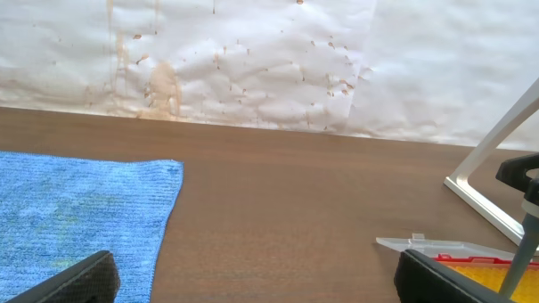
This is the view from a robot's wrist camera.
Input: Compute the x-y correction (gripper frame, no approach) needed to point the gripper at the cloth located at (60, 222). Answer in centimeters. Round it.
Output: left by 22 centimeters / down by 13 centimeters
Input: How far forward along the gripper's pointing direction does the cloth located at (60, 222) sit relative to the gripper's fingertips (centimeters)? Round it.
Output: approx. 17 centimeters
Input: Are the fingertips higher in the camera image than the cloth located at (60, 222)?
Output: no
